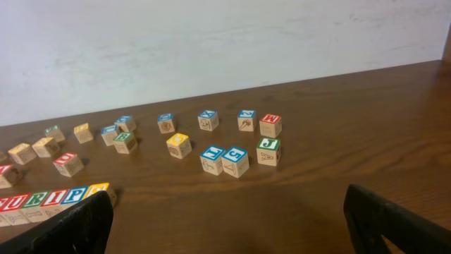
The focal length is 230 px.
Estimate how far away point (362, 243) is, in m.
0.08
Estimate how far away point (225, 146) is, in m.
0.41
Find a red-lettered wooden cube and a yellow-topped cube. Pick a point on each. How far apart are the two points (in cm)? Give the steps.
Red-lettered wooden cube: at (68, 163), depth ≈ 39.4 cm
Yellow-topped cube: at (179, 144), depth ≈ 38.5 cm
Difference in the image plane ≈ 19.9 cm
Depth difference = 39.4 - 38.5 = 0.9 cm
Total distance = √(difference in the image plane² + depth difference²) = √(19.9² + 0.9²) = 19.9 cm
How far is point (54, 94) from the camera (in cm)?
62.0
